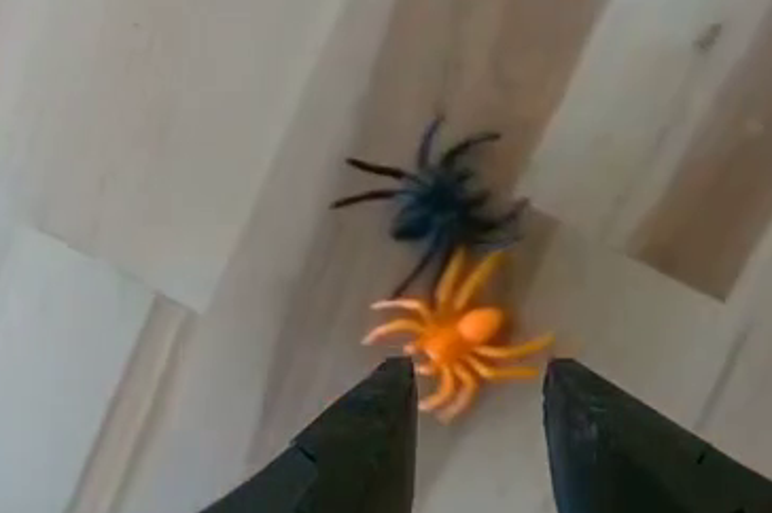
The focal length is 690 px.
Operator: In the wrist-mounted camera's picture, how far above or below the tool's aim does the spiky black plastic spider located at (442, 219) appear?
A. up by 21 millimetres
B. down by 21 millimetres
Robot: A
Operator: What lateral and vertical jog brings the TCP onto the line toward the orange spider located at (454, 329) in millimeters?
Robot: left by 5 millimetres / up by 2 millimetres
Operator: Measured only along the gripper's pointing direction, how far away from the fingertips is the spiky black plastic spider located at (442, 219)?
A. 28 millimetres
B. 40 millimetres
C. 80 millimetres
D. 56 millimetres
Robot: A
